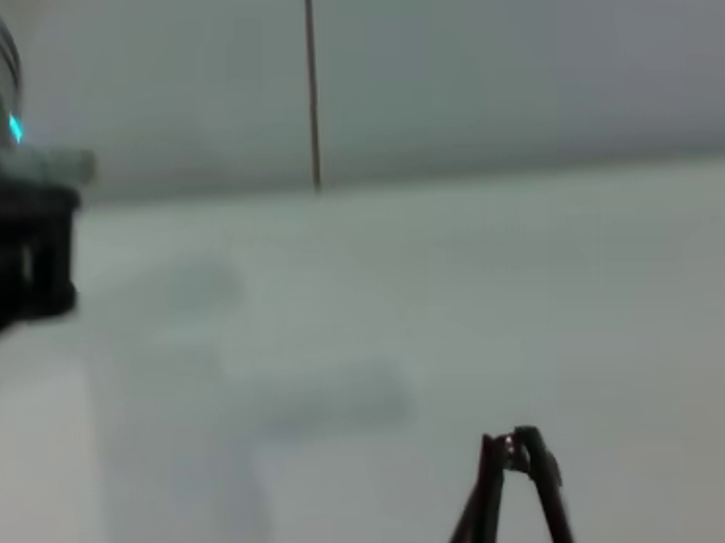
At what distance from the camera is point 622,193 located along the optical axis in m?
0.689

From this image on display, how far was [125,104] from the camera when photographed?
2.494 ft

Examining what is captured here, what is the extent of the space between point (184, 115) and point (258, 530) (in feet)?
1.244

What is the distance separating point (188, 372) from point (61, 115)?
0.954 ft

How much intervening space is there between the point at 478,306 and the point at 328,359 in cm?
8.6

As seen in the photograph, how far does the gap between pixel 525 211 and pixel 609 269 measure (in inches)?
2.81

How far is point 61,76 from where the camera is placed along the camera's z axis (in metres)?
0.746

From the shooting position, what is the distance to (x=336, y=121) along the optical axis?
78.3 centimetres

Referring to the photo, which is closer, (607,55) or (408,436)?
(408,436)

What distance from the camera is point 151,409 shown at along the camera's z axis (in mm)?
518

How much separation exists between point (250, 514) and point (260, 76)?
36.8cm

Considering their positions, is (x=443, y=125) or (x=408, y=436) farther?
(x=443, y=125)

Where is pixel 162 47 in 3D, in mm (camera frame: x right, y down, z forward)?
(-127, -143, 742)

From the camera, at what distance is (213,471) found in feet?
1.588

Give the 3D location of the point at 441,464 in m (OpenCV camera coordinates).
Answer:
(0.032, 0.079, 0.492)

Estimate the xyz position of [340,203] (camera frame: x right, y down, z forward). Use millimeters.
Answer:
(-13, -39, 679)

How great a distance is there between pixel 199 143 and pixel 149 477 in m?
0.344

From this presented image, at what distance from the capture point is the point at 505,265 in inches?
24.36

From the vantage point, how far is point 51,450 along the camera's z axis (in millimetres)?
496

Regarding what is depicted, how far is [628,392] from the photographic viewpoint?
1.752ft
